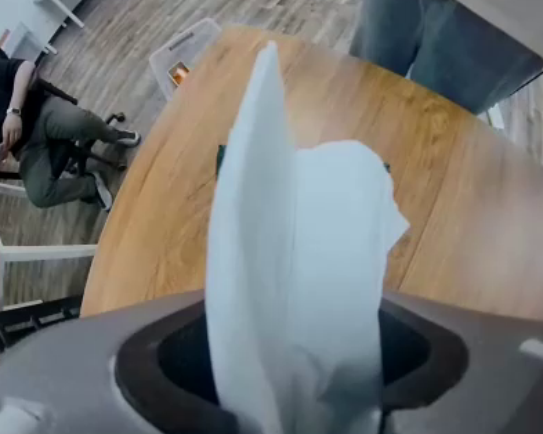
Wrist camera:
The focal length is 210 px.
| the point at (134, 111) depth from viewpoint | 127.5 centimeters. |
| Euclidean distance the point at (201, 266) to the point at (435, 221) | 34.6 centimeters. |
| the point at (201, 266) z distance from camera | 30.7 centimeters. |
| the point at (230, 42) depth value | 31.6 centimeters. |
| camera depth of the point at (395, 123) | 26.0 centimeters. |
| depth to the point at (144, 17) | 136.7 centimeters. |
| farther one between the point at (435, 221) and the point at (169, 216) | The point at (169, 216). |
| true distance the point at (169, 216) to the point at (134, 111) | 146.8 centimeters. |
